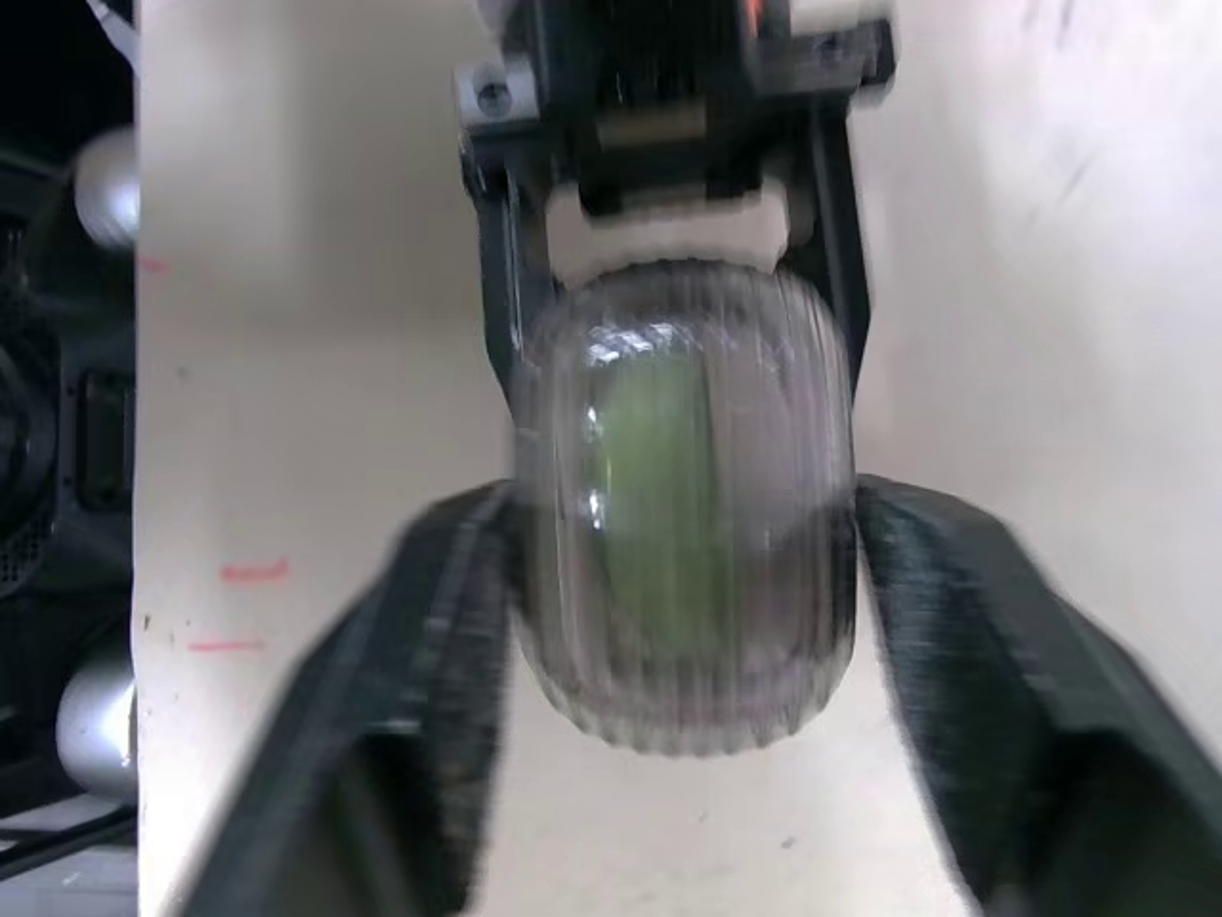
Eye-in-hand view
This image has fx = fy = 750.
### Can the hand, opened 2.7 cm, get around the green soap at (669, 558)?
Yes

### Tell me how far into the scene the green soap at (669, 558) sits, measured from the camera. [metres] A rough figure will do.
0.09

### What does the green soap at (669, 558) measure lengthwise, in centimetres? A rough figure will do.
4

